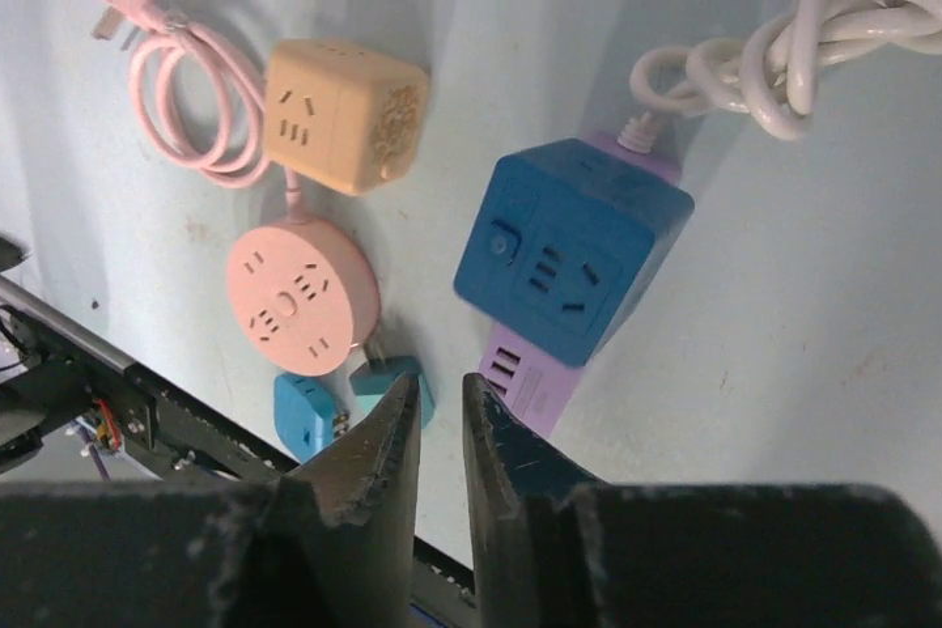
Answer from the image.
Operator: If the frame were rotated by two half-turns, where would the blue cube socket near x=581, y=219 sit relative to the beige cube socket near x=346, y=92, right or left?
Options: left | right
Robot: right
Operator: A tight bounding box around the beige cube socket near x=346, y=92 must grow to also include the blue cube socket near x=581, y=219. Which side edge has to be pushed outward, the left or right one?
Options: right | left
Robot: right
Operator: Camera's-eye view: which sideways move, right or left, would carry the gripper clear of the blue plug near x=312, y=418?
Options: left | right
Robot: right
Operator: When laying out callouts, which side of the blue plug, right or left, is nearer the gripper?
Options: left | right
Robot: right
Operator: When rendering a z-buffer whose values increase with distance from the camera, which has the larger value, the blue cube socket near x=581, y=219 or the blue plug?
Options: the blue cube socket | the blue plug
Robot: the blue plug
